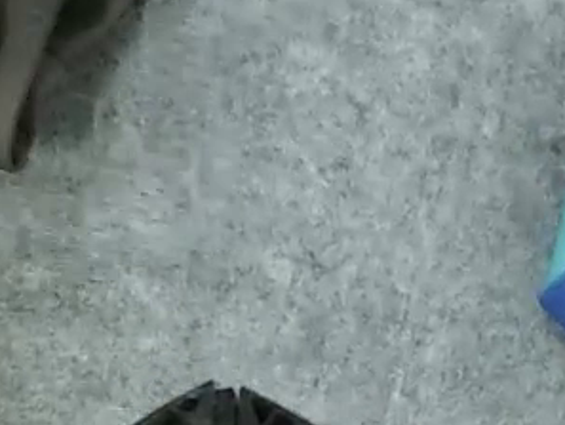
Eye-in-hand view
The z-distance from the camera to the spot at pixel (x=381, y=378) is 25.1 centimetres.
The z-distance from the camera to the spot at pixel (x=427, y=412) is 25.3 centimetres.
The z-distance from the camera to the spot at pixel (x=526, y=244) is 25.1 centimetres.
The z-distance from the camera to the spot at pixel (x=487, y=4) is 24.5 centimetres.
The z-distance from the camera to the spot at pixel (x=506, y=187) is 25.0 centimetres.
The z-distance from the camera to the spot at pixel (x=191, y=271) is 24.4 centimetres.
